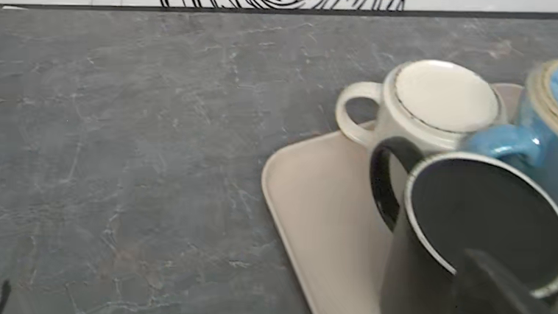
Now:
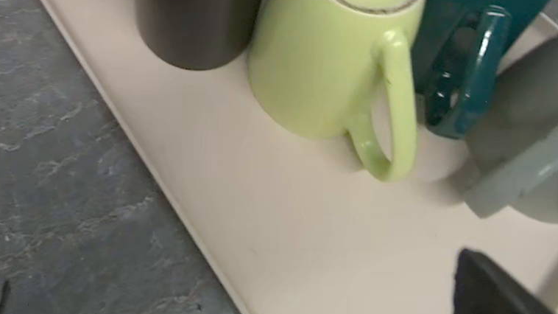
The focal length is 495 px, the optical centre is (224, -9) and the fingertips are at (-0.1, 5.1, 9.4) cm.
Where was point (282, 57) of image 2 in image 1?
out of view
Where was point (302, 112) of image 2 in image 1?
out of view
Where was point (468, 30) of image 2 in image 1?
out of view
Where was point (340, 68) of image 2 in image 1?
out of view
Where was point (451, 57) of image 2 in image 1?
out of view
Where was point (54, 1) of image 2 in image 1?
[302, 265]
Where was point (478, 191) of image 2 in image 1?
out of view
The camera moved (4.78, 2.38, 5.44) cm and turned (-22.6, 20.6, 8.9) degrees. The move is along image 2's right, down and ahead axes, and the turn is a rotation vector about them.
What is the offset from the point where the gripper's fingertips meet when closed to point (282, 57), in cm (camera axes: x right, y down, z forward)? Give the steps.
Match in image 1: out of view, so can't triangulate
Depth by eye ~ 25.6 cm
Right of the camera ~ 3.0 cm
Down from the camera ~ 3.2 cm
Offset = (right, down, depth) - fingertips = (3.0, 3.2, 25.6) - (-0.1, 5.1, 9.4) = (3.1, -1.9, 16.2) cm
Would closing now pinch that exact spot? no
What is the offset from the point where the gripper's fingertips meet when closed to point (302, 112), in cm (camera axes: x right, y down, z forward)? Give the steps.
Match in image 1: out of view, so can't triangulate
Depth by eye ~ 27.2 cm
Right of the camera ~ 4.3 cm
Down from the camera ~ 6.2 cm
Offset = (right, down, depth) - fingertips = (4.3, 6.2, 27.2) - (-0.1, 5.1, 9.4) = (4.4, 1.1, 17.8) cm
Would closing now pinch that exact spot? no
